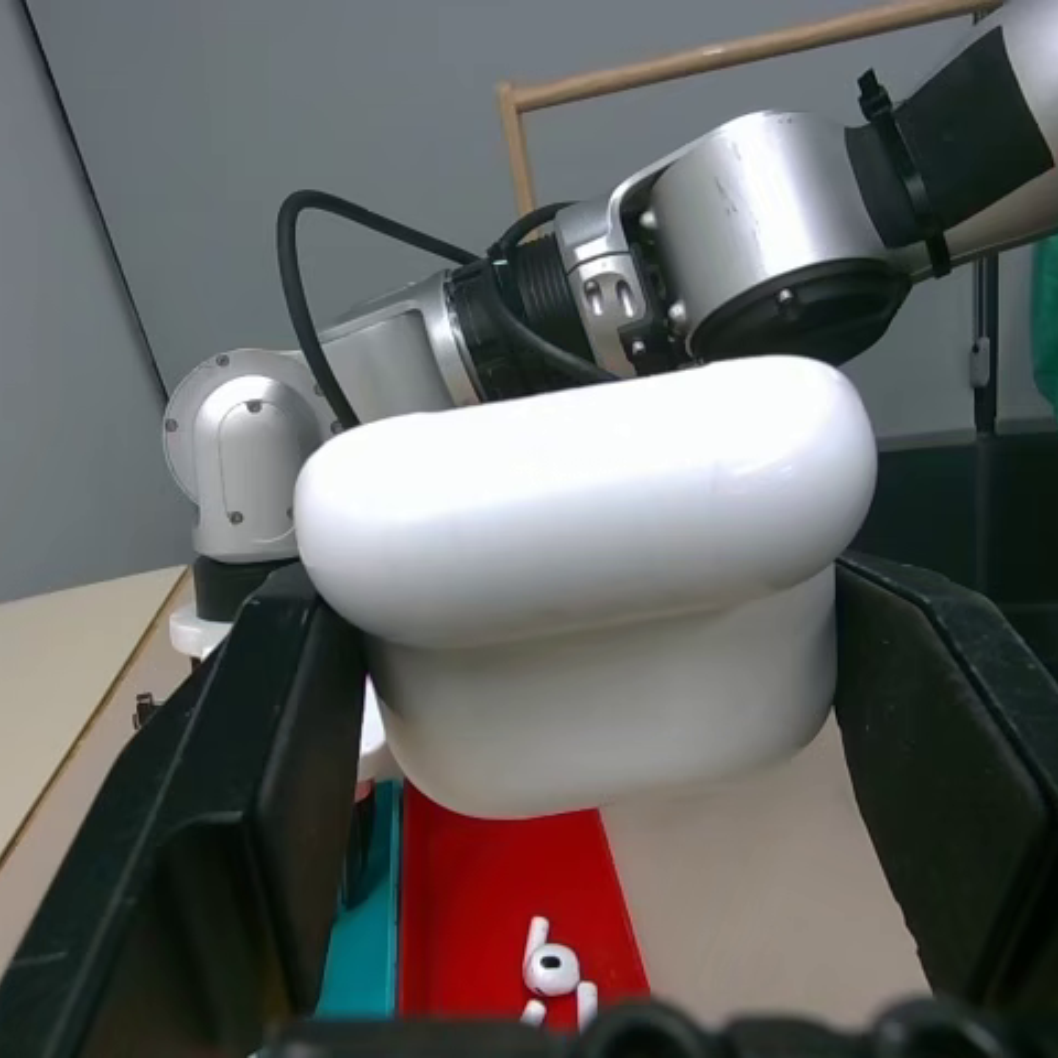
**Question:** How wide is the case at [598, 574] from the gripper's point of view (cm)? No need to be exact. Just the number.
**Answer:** 4

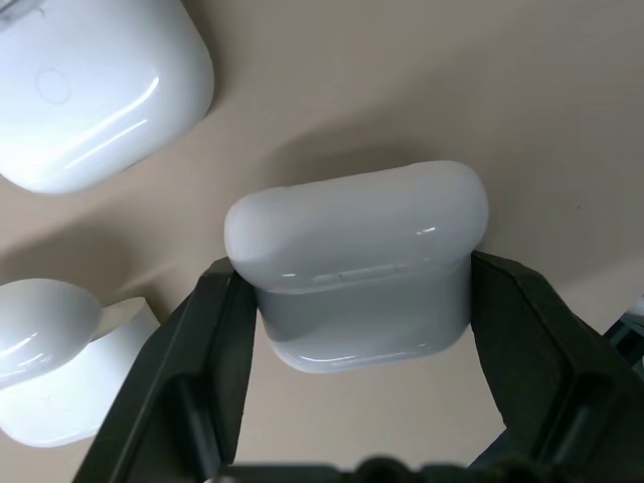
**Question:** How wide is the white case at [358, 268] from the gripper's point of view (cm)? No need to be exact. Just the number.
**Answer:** 5

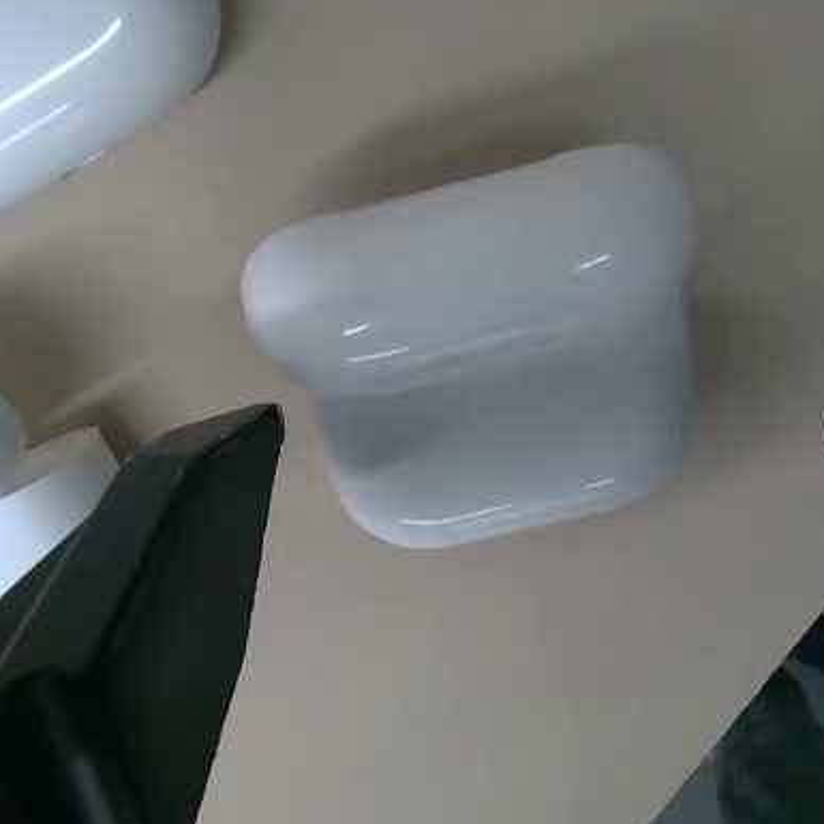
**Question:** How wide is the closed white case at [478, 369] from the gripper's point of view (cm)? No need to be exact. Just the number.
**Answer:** 5

